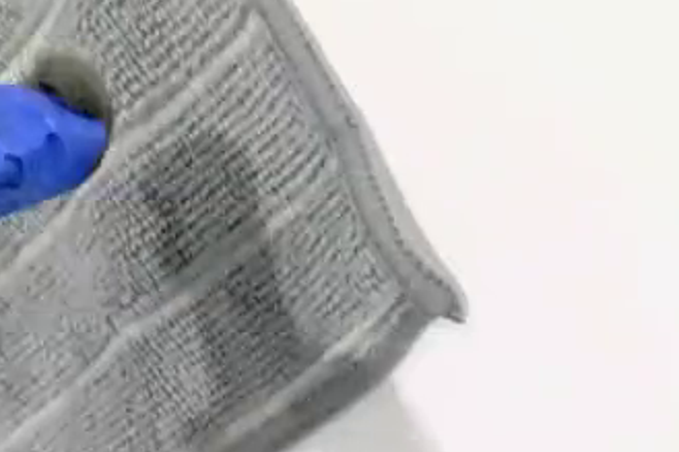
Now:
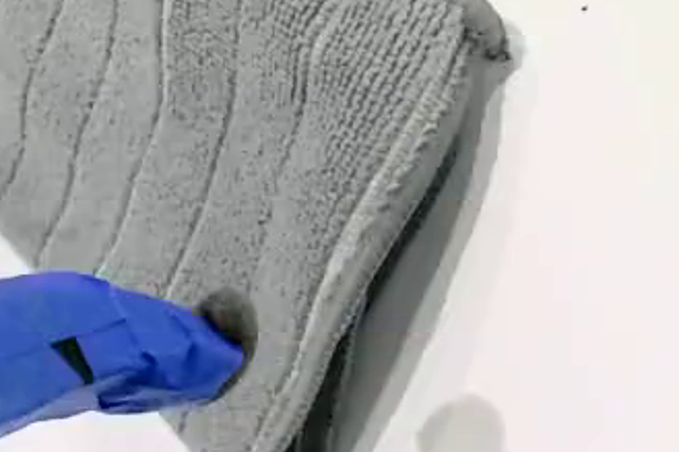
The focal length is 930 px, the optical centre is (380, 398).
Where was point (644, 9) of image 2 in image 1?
out of view
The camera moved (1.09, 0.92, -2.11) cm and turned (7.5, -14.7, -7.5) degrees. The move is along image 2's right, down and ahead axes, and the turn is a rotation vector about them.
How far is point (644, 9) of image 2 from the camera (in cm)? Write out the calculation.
Same point in image 1: out of view, so can't triangulate
Depth by eye: about 15.2 cm
